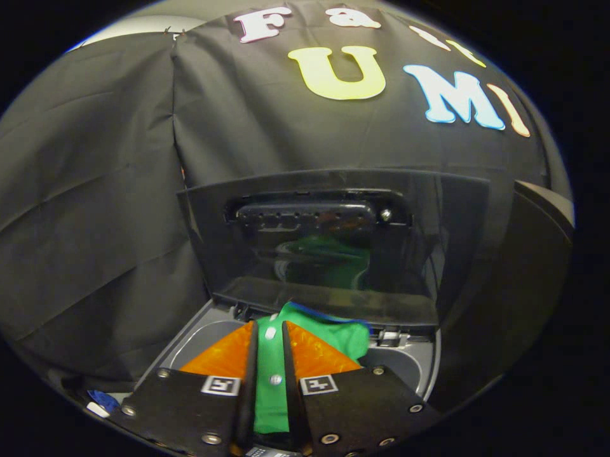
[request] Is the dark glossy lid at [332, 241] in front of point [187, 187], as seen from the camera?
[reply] Yep
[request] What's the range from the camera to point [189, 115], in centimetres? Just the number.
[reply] 53.9
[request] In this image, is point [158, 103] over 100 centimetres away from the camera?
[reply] Nope
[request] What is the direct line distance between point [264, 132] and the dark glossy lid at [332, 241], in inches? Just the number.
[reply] 22.2
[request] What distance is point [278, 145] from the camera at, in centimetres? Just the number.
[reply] 62.5
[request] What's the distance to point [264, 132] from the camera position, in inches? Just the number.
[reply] 24.0
